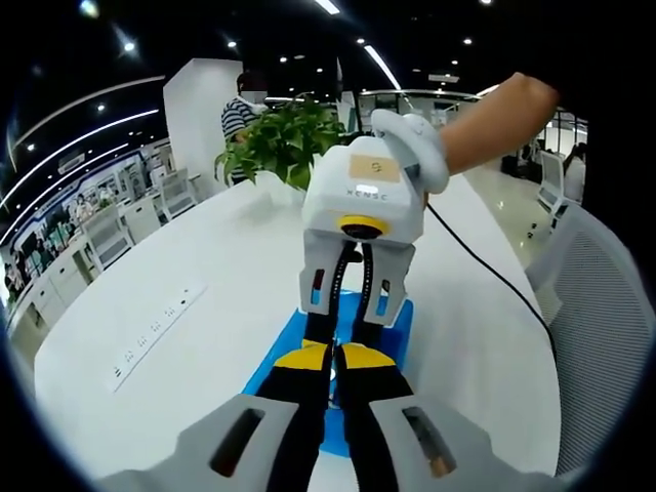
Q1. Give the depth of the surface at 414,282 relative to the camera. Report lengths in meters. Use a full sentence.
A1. The distance between the camera and the surface at 414,282 comes out to 0.315 m.

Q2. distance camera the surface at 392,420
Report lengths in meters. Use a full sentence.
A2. From the viewpoint of this photo, the surface at 392,420 is 0.044 m away.

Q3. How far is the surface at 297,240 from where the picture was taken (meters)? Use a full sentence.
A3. In camera coordinates, the surface at 297,240 has a depth of 0.470 m.

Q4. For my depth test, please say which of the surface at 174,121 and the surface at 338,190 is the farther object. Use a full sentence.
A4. From the camera's viewpoint, the farther of the surface at 174,121 and the surface at 338,190 is the surface at 174,121.

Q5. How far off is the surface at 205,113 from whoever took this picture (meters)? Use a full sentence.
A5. By my estimate, the surface at 205,113 is 2.225 m from the camera.

